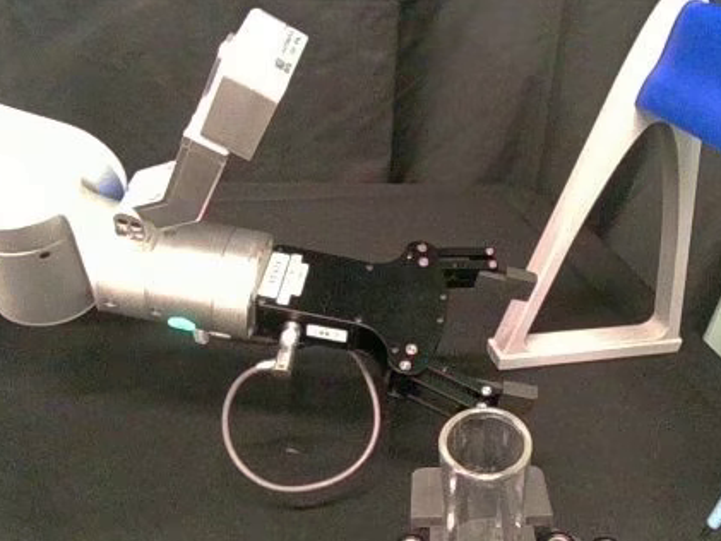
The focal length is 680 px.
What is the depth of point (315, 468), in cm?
40.4
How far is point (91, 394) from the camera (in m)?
0.44
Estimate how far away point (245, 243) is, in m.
0.35
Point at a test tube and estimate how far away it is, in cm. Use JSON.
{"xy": [483, 442], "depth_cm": 14.2}
